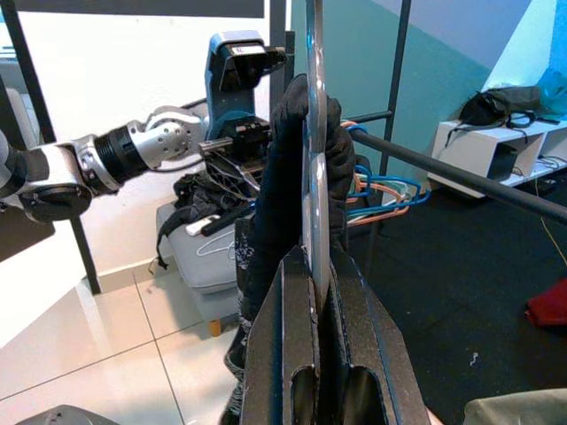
the surface at column 205, row 195–the surface at column 240, row 76 distance ... 0.945 m.
farther target (the surface at column 366, row 358, the surface at column 205, row 195) ... The surface at column 205, row 195.
camera range to the surface at column 240, row 76 ... 0.343 m.
distance the surface at column 366, row 358 to the surface at column 360, row 363 ... 0.002 m.
the surface at column 340, row 288 observed depth ... 0.079 m.
which farther the surface at column 182, row 393 vs the surface at column 351, row 274 ... The surface at column 182, row 393.
